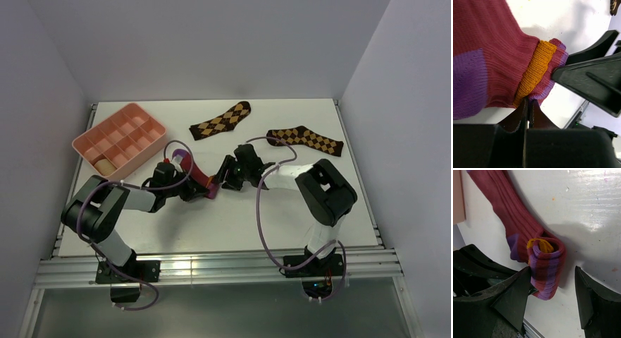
1. How far am I from the short striped roll at pixel (546, 266), measured at the fingertips, in mm? Tell me briefly.
The distance from the fingertips to the short striped roll at pixel (546, 266) is 10 millimeters.
